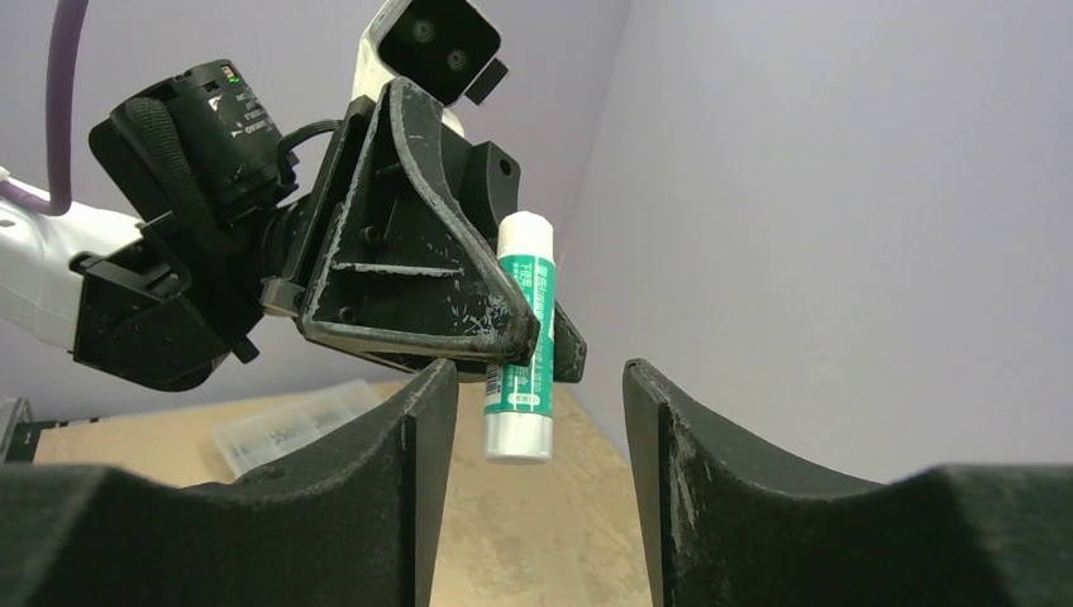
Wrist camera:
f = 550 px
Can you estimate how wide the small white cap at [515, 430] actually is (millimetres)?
18 millimetres
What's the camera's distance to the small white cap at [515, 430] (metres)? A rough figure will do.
0.15 metres
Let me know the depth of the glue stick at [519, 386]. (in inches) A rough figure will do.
6 inches
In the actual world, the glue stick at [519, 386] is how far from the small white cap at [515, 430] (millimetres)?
12 millimetres
